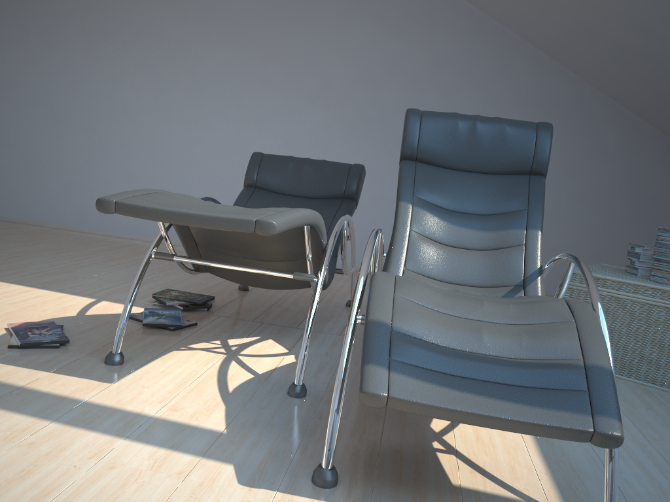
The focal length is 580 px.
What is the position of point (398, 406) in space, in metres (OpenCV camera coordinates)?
(0.16, 0.38, 1.41)

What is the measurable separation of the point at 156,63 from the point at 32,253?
2212 millimetres

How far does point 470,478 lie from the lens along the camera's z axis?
1.75 m

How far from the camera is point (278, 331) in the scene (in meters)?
3.10

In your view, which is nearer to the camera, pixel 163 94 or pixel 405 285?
pixel 405 285

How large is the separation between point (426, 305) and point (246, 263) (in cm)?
120

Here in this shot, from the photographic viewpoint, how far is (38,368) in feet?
7.21

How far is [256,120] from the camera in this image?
5.47 meters

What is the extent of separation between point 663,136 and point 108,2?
521cm

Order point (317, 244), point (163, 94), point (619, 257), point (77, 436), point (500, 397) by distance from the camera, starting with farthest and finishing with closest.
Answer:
1. point (163, 94)
2. point (619, 257)
3. point (317, 244)
4. point (77, 436)
5. point (500, 397)

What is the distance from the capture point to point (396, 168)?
532 cm

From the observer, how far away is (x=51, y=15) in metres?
5.66

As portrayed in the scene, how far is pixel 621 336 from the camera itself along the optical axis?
3.01 metres

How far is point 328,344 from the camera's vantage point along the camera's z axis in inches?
117

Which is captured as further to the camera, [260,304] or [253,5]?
[253,5]

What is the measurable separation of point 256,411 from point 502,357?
0.91 m

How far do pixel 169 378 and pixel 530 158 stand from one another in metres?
1.94

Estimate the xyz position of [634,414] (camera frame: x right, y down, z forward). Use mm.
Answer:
(1288, 702, 2496)

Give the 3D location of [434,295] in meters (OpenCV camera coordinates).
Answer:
(0.31, 0.14, 1.83)

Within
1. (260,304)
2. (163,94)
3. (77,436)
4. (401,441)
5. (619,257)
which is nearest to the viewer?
(77,436)

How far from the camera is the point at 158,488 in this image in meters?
1.50

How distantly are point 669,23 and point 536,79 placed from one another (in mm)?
1801

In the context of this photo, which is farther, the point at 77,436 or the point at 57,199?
the point at 57,199
